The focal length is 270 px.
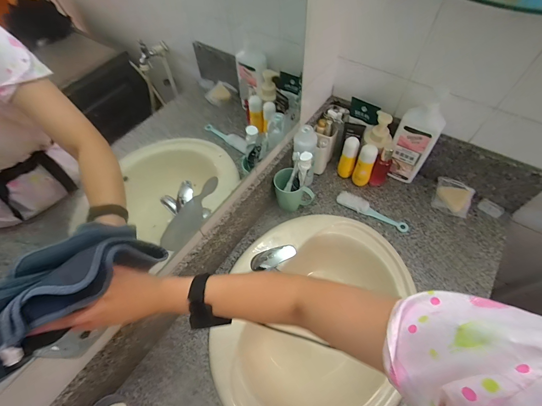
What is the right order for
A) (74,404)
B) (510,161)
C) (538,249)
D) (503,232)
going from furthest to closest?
(538,249) → (503,232) → (510,161) → (74,404)

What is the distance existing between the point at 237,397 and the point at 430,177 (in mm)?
765

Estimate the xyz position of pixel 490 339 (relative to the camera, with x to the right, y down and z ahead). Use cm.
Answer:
(15.1, 9.4, 18.4)

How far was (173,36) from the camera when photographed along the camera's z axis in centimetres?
107.5

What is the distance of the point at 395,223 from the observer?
0.742m

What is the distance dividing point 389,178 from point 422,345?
683mm

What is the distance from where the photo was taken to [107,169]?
21.28 inches

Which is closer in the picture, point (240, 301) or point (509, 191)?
point (240, 301)

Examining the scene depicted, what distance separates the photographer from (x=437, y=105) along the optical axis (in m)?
0.603

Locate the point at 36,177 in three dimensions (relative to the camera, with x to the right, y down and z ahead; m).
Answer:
(-0.626, -0.069, 0.713)

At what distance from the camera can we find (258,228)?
775 millimetres

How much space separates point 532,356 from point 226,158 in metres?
0.825

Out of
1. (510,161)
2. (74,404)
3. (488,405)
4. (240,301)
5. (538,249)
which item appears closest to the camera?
(488,405)

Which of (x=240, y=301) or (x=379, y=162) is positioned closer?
(x=240, y=301)

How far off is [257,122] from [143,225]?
0.511 m

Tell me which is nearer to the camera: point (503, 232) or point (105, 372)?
point (105, 372)

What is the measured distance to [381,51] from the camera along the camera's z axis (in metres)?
0.658

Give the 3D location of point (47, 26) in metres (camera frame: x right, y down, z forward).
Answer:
(-0.994, -0.784, 1.188)

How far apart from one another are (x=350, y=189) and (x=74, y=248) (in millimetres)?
687

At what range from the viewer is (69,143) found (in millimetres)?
531

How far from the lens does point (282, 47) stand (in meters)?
0.820

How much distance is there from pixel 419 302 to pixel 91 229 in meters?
0.427

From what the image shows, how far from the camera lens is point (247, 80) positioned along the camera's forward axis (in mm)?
879
